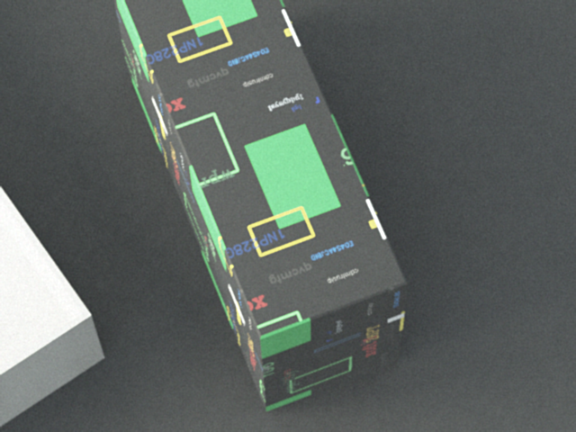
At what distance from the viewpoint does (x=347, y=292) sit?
29.89 inches

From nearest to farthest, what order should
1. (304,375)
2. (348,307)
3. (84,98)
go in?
1. (348,307)
2. (304,375)
3. (84,98)

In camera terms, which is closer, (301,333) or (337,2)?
(301,333)

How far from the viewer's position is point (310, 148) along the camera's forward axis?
30.80 inches

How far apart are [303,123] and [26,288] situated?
156mm

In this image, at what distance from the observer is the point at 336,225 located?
2.525ft

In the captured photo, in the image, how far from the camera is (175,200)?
2.883 ft

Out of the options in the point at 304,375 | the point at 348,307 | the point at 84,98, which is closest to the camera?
the point at 348,307

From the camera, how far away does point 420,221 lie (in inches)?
34.37

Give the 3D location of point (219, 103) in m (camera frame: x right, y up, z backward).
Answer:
(-0.027, 0.045, -0.790)

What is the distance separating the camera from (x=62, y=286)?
0.807m

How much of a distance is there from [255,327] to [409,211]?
0.143 metres

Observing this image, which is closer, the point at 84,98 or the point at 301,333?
the point at 301,333

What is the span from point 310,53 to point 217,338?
0.142 meters

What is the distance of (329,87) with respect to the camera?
899mm

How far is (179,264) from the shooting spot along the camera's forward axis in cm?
86.7

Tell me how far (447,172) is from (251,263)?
0.150 meters

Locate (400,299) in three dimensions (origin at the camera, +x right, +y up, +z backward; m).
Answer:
(0.044, -0.032, -0.775)

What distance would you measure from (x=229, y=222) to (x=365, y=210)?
5.3cm

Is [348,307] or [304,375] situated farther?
[304,375]

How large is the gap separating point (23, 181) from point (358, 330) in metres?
0.183

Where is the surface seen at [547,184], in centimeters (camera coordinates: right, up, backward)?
(11.5, 1.4, -87.9)

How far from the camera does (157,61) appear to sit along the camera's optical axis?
79.8 cm
